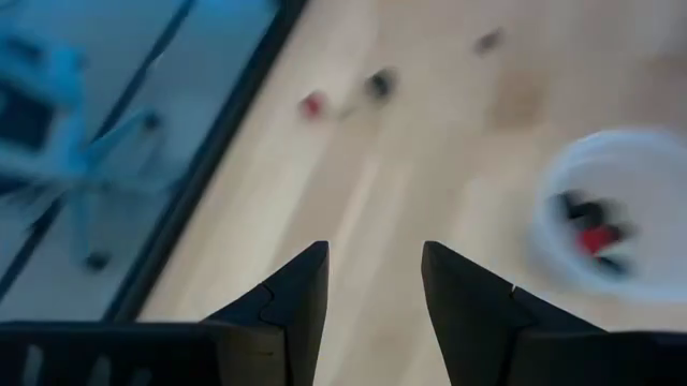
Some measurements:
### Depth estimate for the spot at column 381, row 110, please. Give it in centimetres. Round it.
35

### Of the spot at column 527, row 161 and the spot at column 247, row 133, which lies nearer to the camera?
spot at column 527, row 161

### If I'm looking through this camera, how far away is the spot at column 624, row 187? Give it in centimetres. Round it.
26

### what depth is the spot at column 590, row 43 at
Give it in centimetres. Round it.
34

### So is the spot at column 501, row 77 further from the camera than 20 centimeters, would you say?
yep

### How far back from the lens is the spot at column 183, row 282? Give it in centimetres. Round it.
32

